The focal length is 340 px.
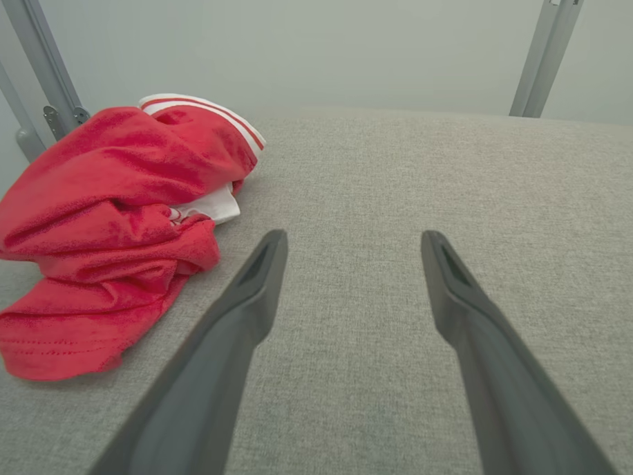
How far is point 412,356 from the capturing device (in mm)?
172

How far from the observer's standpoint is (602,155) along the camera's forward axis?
0.990 feet

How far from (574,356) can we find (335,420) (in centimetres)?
12.7

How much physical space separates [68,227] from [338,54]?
2.031ft

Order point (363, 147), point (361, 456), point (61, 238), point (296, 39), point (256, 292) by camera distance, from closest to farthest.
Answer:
point (256, 292) → point (361, 456) → point (61, 238) → point (363, 147) → point (296, 39)

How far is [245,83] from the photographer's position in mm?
712

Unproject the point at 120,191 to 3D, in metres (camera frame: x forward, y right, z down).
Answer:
(0.179, -0.100, -0.024)

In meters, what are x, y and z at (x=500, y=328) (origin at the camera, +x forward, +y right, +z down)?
(0.068, 0.038, 0.019)

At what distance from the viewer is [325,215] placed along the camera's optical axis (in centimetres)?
25.1

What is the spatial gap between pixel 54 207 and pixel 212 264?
0.266 feet

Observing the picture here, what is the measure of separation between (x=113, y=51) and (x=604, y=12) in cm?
95.6

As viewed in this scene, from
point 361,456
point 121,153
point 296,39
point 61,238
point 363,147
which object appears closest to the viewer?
point 361,456

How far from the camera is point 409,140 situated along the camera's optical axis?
336mm

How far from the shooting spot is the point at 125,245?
0.586 ft

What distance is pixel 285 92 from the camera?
713 millimetres

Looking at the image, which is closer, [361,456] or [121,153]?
[361,456]

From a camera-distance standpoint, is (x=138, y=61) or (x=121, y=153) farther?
(x=138, y=61)

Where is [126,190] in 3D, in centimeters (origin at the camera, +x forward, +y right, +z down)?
(18.1, -9.8, -2.5)

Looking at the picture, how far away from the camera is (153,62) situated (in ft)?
2.314

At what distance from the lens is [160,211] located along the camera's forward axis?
7.40 inches

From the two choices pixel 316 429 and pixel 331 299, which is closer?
pixel 316 429

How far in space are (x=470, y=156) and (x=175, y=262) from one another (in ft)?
0.872

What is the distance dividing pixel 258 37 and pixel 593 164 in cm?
61.1
